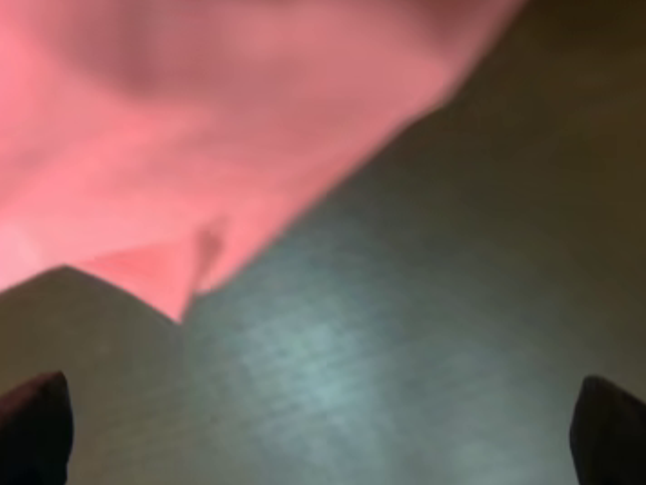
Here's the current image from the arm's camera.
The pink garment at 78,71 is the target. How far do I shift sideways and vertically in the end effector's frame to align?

65 millimetres left; 39 millimetres up

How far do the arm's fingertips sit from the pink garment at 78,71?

approx 114 millimetres

